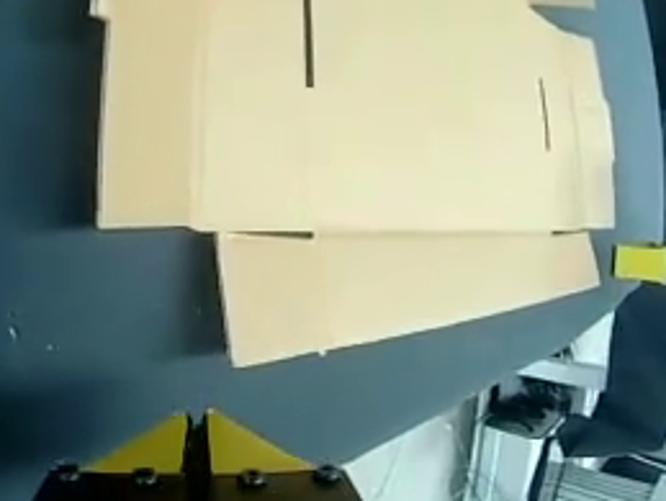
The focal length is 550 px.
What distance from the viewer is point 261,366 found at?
16.5 centimetres

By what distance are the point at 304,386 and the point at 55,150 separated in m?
0.110

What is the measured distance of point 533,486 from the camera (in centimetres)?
153.5

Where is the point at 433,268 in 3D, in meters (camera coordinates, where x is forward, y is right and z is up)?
(0.221, 0.042, -0.007)

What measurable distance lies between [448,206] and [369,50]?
7.7 cm

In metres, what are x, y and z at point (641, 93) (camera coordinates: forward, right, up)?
(0.558, 0.384, 0.176)

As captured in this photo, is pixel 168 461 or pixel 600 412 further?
pixel 600 412

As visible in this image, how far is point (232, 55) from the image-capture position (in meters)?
0.152

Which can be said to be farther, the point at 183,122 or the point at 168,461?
the point at 183,122

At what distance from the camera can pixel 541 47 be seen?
316 mm

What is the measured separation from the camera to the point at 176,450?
3.49 inches

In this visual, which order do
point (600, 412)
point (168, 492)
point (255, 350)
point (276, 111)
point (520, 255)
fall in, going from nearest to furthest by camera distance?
point (168, 492) < point (255, 350) < point (276, 111) < point (520, 255) < point (600, 412)

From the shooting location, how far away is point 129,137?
0.380ft

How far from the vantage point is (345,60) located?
0.187m

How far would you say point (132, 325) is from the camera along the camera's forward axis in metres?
0.133

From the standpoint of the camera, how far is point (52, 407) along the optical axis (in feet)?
0.388

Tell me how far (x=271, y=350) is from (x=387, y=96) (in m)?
0.109

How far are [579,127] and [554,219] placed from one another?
0.268ft

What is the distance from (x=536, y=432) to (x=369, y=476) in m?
0.554

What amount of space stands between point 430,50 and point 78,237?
0.170 metres

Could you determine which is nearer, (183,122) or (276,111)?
(183,122)

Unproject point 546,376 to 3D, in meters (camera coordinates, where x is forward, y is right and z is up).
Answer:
(1.345, 0.583, -0.329)

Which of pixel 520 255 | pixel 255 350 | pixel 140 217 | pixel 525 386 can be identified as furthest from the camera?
pixel 525 386
